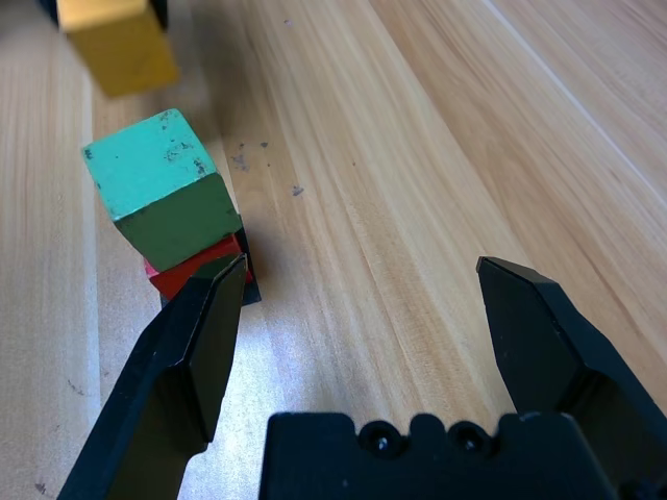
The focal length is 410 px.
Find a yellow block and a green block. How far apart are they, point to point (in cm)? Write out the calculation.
Yellow block: pixel (117, 35), depth: about 20.0 cm
Green block: pixel (158, 181), depth: about 14.7 cm
Gap across the image: about 9.1 cm
Depth gap = 20.0 - 14.7 = 5.3 cm
Straight-line distance = sqrt(gap across the image^2 + depth gap^2) = sqrt(9.1^2 + 5.3^2) = 10.5 cm
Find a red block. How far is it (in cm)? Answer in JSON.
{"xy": [170, 280], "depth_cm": 17.8}
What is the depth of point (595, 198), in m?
0.229
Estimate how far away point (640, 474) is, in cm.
6.9
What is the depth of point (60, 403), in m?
0.187
